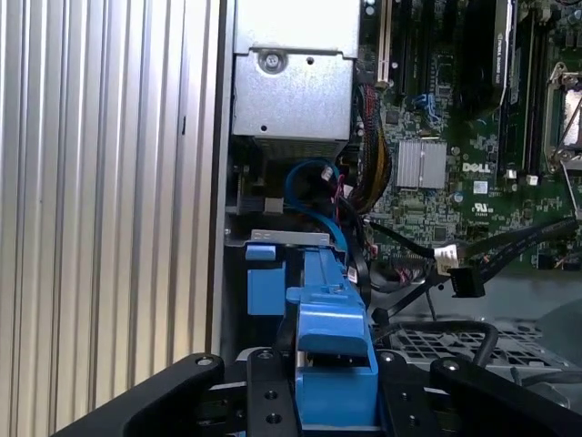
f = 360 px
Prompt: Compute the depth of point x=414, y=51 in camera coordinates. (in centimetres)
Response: 33 centimetres

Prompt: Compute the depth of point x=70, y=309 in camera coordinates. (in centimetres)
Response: 36 centimetres

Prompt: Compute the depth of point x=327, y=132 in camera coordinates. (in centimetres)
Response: 19 centimetres

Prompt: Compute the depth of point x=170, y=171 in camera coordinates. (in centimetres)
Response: 36 centimetres

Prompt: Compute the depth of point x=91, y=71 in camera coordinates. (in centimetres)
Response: 36 centimetres

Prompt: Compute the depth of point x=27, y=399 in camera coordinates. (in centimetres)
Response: 37 centimetres

